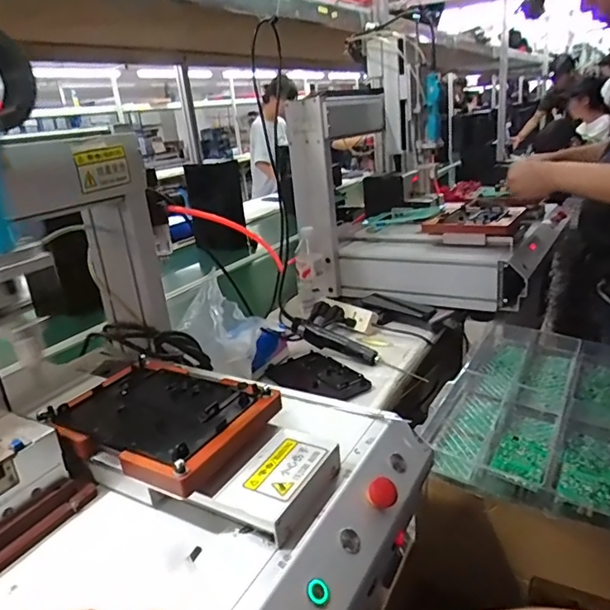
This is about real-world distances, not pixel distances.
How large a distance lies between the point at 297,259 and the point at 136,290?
0.494 m

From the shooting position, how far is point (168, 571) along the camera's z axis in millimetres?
430

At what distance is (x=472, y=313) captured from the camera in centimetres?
114.7

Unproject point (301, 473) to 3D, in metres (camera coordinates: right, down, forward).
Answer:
(-0.004, 0.159, 0.486)

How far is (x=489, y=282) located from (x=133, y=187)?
740 millimetres

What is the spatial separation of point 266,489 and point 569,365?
70.7 cm

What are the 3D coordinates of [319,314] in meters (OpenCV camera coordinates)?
(0.033, 0.022, 1.185)

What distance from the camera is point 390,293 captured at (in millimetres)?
1234

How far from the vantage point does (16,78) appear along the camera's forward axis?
2.072 ft

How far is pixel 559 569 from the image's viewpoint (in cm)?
62.9

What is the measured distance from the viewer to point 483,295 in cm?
110.2

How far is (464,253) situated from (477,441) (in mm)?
507

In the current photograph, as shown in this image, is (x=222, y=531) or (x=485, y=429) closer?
(x=222, y=531)

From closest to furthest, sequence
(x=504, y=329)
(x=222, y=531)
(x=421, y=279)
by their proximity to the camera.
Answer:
(x=222, y=531) → (x=504, y=329) → (x=421, y=279)

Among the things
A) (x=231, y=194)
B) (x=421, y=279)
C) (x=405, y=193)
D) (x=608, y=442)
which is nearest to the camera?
(x=608, y=442)

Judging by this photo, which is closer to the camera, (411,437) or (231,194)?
(411,437)

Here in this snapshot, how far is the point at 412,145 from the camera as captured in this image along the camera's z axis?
1.314 m

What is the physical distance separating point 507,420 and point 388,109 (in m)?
0.857

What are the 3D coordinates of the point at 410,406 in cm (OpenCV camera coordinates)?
(25.8, 24.8, 125.6)

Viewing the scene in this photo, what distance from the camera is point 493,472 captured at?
0.656 m

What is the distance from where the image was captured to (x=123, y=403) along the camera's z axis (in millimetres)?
566

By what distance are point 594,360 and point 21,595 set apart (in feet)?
3.076

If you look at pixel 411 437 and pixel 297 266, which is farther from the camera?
pixel 297 266
